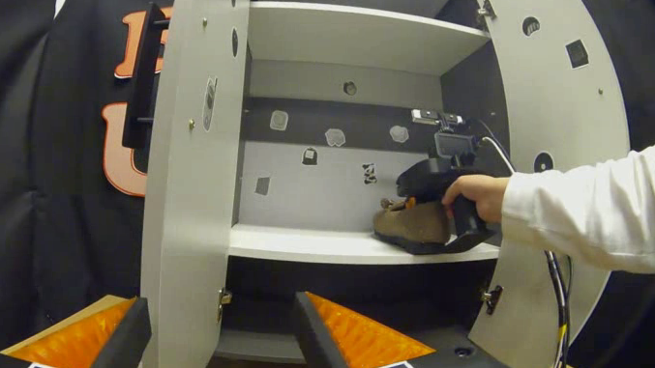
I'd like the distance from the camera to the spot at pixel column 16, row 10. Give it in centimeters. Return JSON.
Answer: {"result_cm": 48}
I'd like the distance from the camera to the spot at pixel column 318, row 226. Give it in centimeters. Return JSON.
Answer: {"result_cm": 77}
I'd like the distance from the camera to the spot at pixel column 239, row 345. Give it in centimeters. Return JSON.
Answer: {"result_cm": 51}
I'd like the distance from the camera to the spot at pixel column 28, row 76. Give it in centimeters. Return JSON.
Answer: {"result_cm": 61}
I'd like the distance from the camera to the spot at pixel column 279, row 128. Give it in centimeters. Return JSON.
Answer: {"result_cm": 74}
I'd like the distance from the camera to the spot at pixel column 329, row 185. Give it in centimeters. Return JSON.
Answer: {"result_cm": 76}
